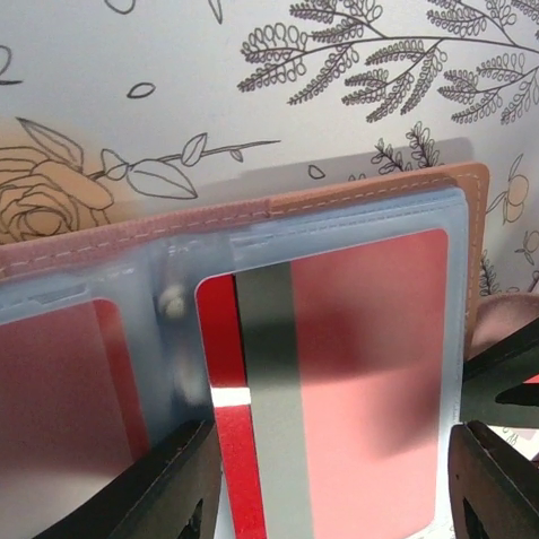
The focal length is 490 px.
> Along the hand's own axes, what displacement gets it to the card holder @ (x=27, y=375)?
Left by 4.9 centimeters, up by 2.4 centimeters and back by 1.0 centimeters
